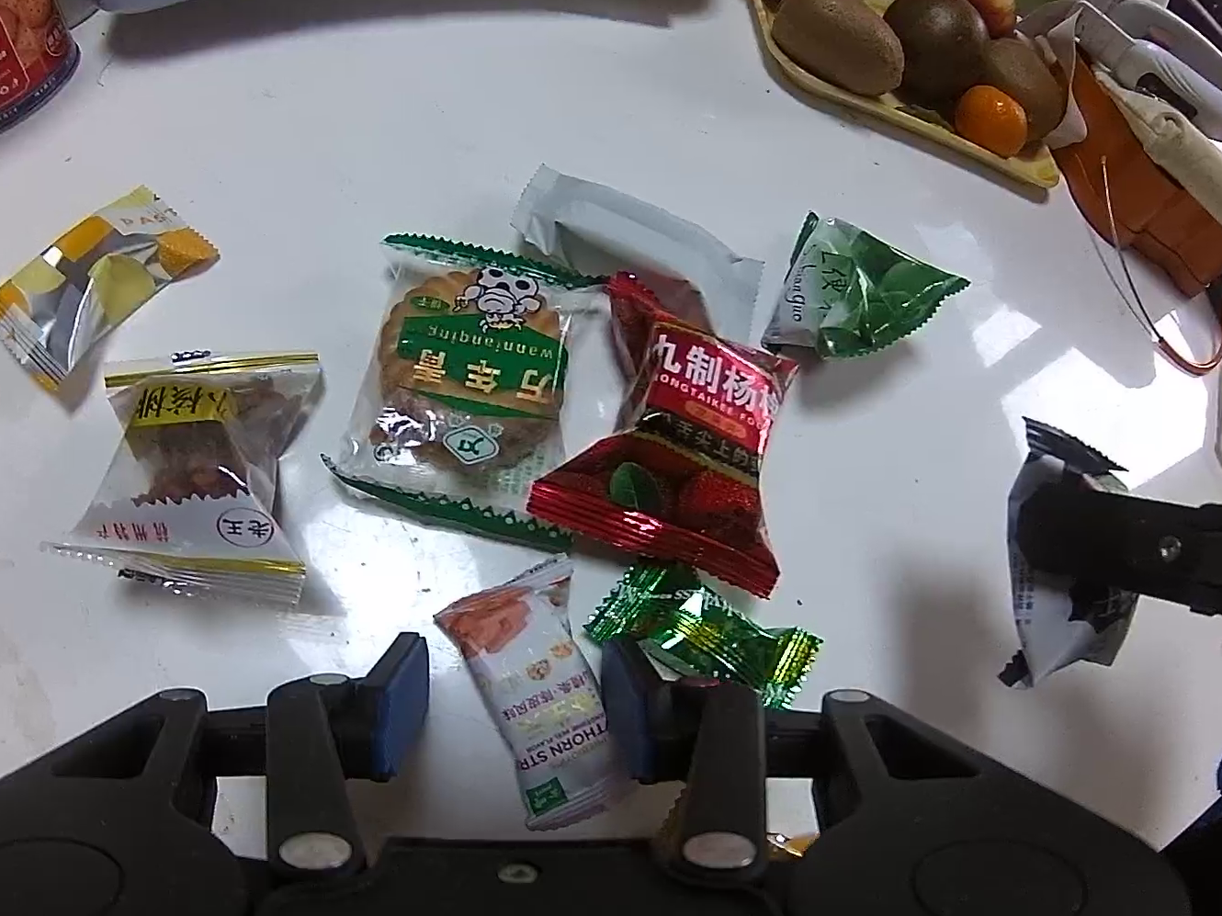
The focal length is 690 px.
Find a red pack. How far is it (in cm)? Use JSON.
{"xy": [669, 485], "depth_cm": 16.0}
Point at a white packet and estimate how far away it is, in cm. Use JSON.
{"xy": [531, 672], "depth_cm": 16.2}
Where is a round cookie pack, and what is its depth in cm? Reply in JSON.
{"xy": [455, 424], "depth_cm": 16.6}
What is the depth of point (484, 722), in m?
0.165
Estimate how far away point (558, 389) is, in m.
0.172
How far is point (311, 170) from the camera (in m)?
0.214
